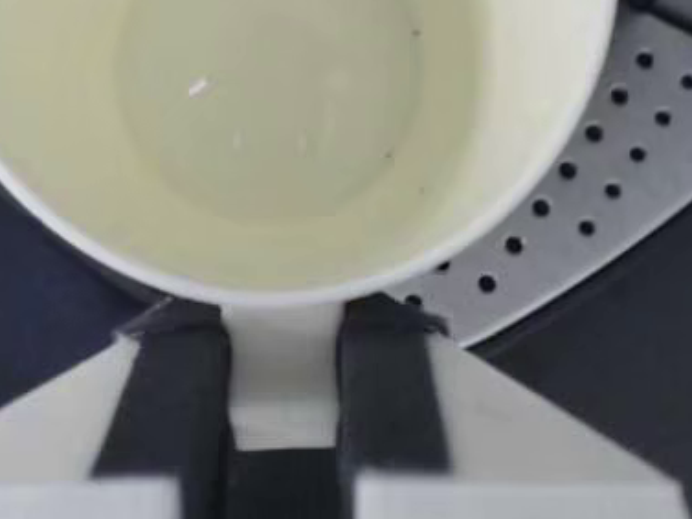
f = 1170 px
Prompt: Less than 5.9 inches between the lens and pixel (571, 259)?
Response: no

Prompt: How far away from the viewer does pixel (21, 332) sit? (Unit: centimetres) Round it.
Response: Roughly 25 centimetres from the viewpoint.

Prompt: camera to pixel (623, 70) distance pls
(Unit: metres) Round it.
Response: Roughly 0.23 metres from the viewpoint.

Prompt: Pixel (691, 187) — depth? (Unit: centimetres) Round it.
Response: Maybe 22 centimetres.

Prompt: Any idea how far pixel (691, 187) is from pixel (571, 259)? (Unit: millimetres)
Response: Just about 26 millimetres.

